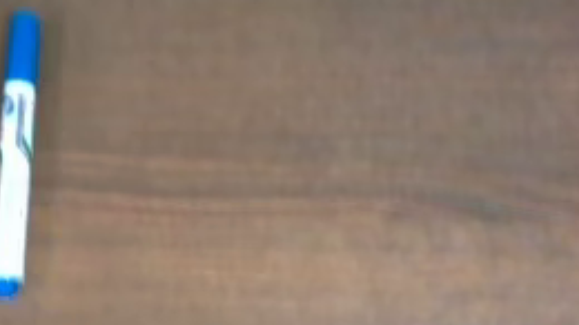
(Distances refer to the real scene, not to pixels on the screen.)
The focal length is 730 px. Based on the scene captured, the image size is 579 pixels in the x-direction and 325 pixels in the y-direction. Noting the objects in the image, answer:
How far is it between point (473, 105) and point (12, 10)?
23.4 centimetres

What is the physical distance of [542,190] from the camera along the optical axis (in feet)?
1.180

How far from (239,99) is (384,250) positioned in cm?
9.7

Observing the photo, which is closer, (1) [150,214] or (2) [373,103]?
(1) [150,214]

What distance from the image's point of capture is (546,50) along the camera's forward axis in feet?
1.263

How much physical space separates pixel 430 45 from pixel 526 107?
2.08 inches

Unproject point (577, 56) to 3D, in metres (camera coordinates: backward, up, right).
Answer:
(-0.386, 0.051, 0.135)

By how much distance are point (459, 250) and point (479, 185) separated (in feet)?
0.108

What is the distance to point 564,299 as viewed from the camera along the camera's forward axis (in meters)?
0.343

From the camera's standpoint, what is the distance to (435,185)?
0.354 metres

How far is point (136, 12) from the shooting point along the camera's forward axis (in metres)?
0.365

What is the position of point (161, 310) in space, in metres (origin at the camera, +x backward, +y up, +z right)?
(-0.316, -0.066, -0.057)

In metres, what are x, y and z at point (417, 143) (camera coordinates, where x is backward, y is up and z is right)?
(-0.360, 0.009, 0.057)

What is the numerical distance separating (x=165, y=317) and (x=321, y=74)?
14.0cm

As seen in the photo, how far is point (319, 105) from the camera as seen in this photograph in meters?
0.360

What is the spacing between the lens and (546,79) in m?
0.380

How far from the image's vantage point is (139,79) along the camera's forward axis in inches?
13.88

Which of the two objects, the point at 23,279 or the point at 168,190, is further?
the point at 168,190

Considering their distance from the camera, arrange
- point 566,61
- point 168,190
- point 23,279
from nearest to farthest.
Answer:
point 23,279
point 168,190
point 566,61

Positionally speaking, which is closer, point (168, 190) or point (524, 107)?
point (168, 190)

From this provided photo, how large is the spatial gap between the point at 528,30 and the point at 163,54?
0.179 metres

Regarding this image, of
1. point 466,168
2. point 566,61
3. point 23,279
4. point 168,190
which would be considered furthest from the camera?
point 566,61

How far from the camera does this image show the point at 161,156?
0.340 m
